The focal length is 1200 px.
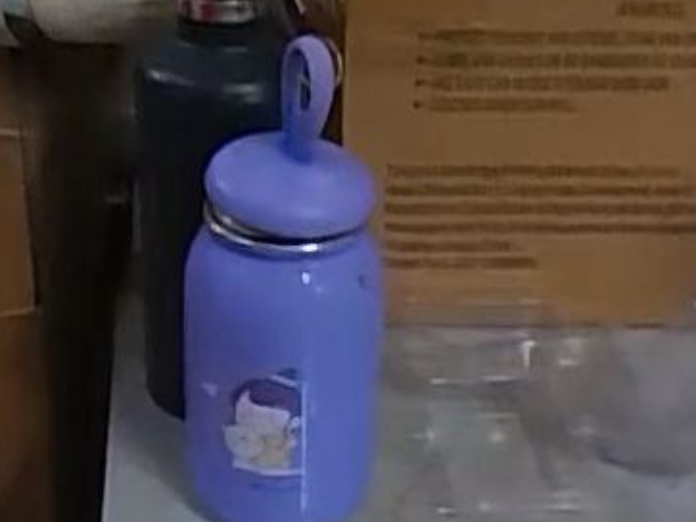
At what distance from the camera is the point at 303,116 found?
0.448m

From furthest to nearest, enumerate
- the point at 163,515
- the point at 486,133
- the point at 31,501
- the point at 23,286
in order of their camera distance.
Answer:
the point at 31,501 → the point at 23,286 → the point at 486,133 → the point at 163,515

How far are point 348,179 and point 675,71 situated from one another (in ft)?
0.742

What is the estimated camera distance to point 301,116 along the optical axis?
0.449 metres

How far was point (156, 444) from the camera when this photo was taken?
1.775 ft

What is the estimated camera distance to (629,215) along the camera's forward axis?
61.5 cm

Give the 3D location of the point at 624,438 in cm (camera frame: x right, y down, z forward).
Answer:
(12.5, 8.0, 55.0)

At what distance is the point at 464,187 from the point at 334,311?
173 millimetres

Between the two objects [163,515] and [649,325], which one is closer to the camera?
[163,515]

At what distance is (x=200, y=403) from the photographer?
469 millimetres

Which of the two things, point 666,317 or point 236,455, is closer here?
point 236,455

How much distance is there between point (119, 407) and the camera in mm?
571

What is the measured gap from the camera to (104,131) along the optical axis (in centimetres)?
71.2

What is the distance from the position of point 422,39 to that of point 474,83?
1.36 inches

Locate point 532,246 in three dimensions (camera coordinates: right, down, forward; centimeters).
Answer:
(9.4, -0.7, 62.2)

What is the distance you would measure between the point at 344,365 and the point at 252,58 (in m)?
0.128

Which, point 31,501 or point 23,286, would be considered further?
point 31,501

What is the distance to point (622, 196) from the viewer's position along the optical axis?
612mm

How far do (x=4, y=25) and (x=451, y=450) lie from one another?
0.275m

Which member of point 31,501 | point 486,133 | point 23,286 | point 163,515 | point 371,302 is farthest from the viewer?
point 31,501

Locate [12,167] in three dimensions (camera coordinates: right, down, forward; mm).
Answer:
(-175, -49, 619)

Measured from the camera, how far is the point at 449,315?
0.630 meters

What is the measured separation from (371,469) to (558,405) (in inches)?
4.05
